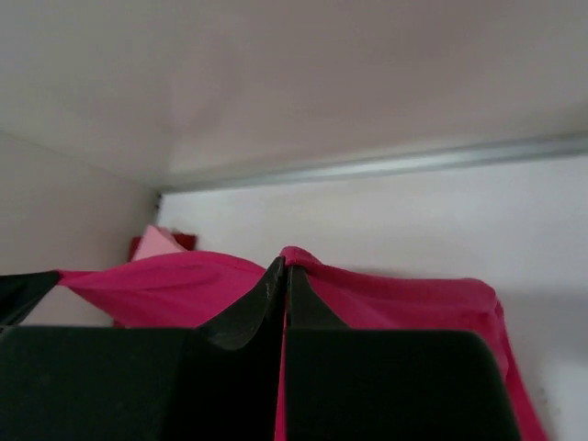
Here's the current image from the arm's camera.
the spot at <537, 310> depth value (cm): 43
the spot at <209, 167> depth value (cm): 74
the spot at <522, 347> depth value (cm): 42
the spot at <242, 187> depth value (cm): 76
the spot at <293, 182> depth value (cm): 68
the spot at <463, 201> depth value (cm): 50
